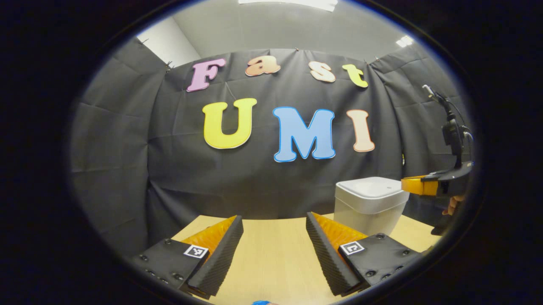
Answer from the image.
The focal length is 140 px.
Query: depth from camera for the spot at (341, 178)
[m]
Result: ~0.570 metres
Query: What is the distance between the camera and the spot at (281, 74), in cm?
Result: ~56.2 centimetres
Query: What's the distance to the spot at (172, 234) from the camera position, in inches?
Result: ~21.9 inches
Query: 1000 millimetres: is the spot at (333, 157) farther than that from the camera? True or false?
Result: false
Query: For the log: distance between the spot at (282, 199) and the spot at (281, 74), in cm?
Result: ~68.0 centimetres
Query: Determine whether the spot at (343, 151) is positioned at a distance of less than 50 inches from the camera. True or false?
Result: true
